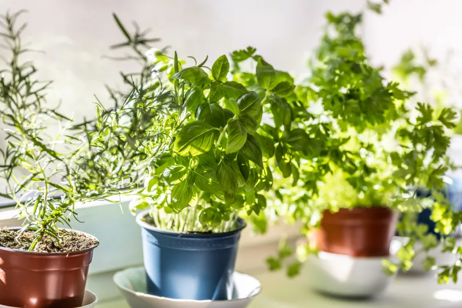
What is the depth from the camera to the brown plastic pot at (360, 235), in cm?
156.2
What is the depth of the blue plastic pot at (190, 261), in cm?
131.0
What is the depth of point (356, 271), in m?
1.551
